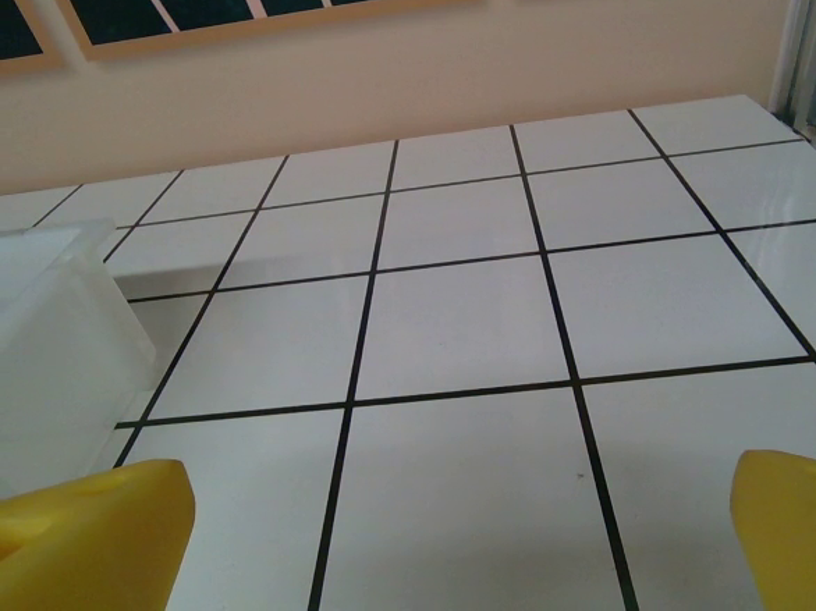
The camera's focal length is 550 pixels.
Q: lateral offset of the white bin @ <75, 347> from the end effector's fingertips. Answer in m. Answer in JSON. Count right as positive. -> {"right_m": -0.155}
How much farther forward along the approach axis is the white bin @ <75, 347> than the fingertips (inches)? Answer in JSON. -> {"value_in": 4.8}
